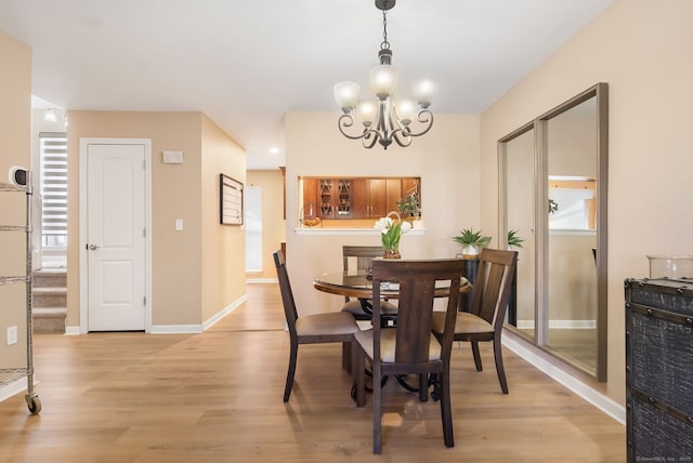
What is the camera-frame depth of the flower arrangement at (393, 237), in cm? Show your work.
Edges: (393, 210), (393, 258)
Actual size across the view ≈ 34.6 cm
Apparent size = 258 - 210 = 48 px
Focal length ≈ 350 px
Depth = focal length * actual size / apparent size = 350 * 34.6 / 48 = 252.3 cm
